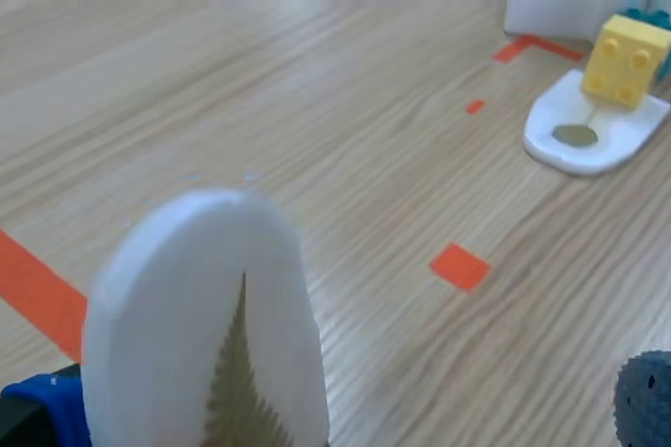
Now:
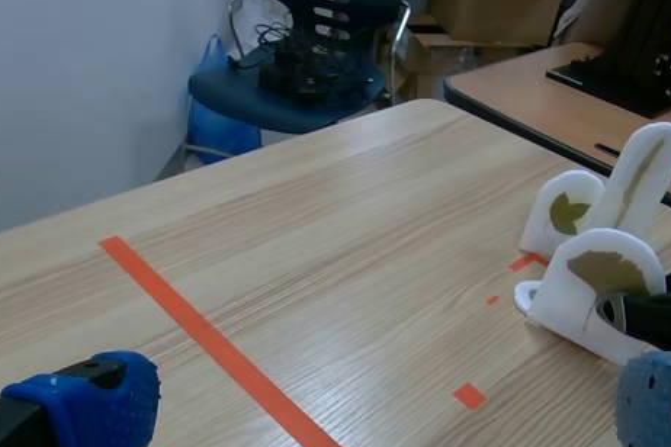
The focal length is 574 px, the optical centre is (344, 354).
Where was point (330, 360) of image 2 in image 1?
hidden
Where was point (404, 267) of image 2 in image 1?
[321, 75]
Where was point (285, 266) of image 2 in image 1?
[114, 94]
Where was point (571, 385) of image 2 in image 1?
[634, 225]
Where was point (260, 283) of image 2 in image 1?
[66, 124]
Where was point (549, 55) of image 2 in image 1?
out of view
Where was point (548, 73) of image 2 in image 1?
out of view
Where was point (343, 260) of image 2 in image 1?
[216, 75]
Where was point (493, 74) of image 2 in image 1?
out of view
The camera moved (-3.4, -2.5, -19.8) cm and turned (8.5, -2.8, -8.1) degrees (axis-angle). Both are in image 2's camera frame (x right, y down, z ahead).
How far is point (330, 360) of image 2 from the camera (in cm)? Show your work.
Same point in image 1: hidden, so can't triangulate
Estimated depth ≈ 43.6 cm
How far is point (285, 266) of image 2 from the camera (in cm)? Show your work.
Same point in image 1: (114, 94)
Lens distortion: small
Without the rotation = (114, 94) rotated by (-8.5, 2.8, 8.1) degrees = (188, 169)
Parallax in x = 188 − 285 = -97 px
Pixels from centre = 188 − 344 = -156 px
Depth = (focal length × move right − pixels from centre × move ahead) ÷ parallax = (574 × (-3.4) − (-156) × (-19.8)) ÷ (-97) = (-1951.6 − 3088.8) ÷ (-97) = -5040.4 ÷ (-97) = 52.0 cm
